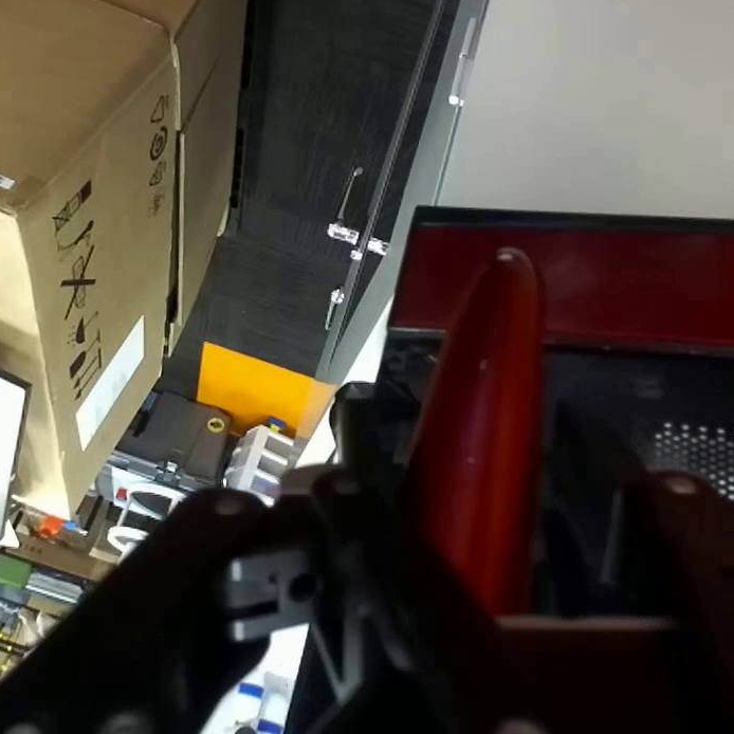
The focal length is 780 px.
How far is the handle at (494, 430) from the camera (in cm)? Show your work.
Real span ~ 2.5 cm
Edge pixels: (420, 425), (539, 434)
Span in the image = sqrt((539 - 420)**2 + (434 - 425)**2) = 119 px
Depth = focal length * real span / span in the image = 780 * 2.5 / 119 = 16.4 cm
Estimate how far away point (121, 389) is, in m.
1.344
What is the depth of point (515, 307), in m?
0.181
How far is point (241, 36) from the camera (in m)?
1.360
